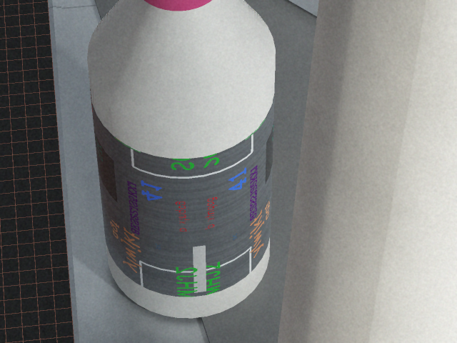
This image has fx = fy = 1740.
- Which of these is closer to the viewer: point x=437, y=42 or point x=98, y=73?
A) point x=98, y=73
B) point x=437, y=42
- B)
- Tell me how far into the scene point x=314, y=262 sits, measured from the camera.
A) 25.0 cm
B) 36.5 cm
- B)
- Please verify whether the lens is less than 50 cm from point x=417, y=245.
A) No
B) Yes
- B)
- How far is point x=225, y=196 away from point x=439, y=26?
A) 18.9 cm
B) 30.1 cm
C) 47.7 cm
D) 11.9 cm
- B)
